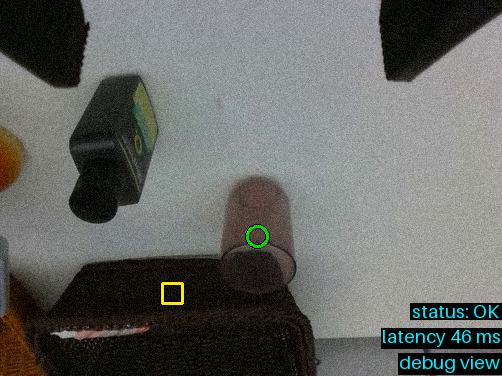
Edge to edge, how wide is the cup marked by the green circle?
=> 64 mm
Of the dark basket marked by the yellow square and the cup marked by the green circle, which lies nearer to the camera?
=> the cup
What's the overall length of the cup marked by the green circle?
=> 111 mm
